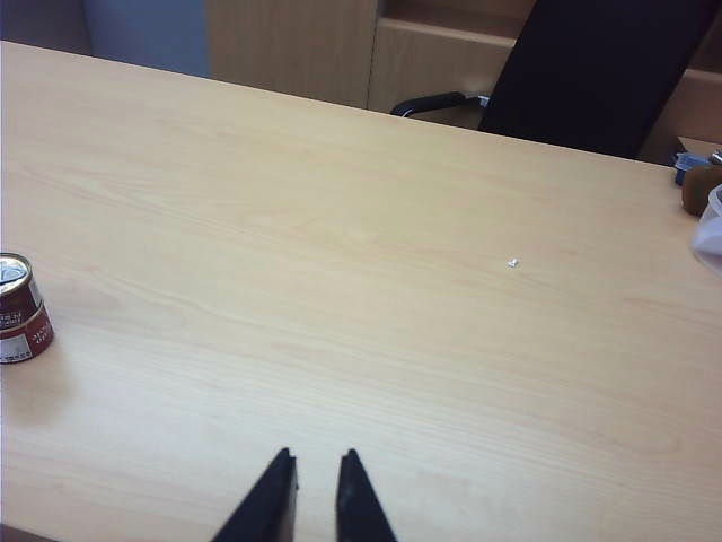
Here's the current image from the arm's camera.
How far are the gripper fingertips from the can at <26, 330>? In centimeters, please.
40.4 centimeters
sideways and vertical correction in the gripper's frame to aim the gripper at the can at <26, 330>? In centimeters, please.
26.4 centimeters to the left, 17.1 centimeters down
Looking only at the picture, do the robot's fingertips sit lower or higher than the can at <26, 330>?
lower
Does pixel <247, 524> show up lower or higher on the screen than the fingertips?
lower
